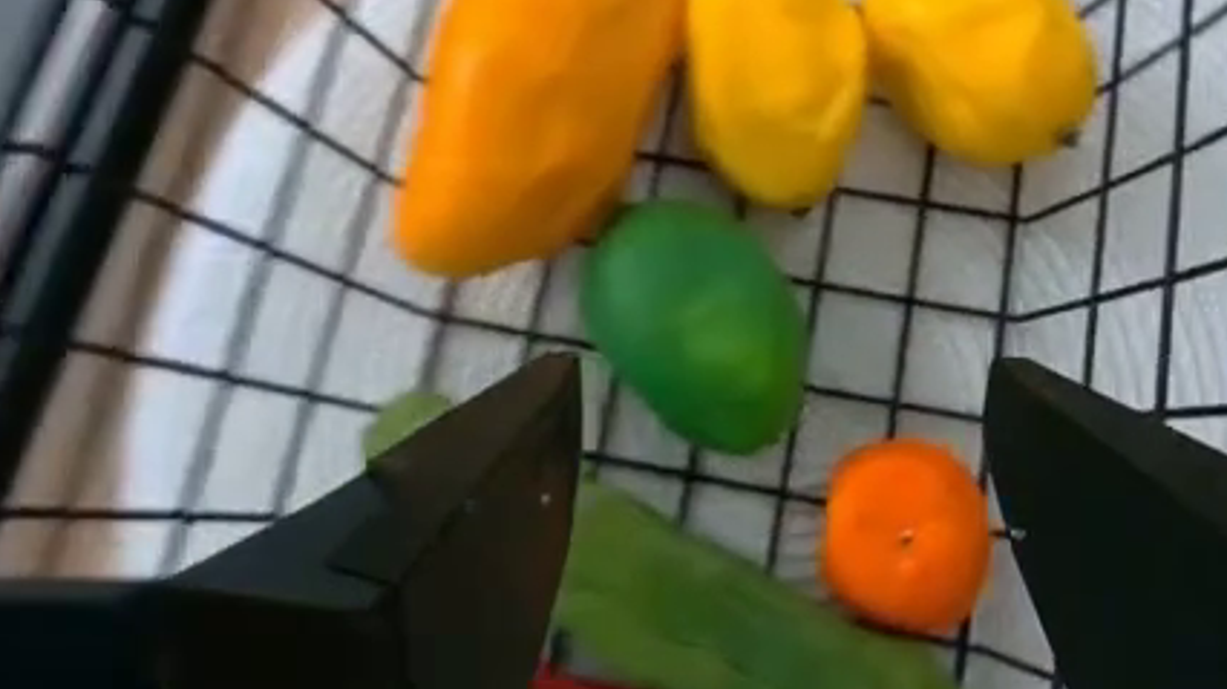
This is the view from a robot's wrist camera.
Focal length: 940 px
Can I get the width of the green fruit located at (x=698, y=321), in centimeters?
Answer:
6.4 centimeters
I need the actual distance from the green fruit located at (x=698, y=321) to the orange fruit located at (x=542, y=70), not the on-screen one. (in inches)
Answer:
2.8 inches
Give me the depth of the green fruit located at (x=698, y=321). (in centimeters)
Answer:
21.9 centimeters
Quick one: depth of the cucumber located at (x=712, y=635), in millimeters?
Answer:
208 millimeters
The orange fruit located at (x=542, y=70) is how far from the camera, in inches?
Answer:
8.9 inches
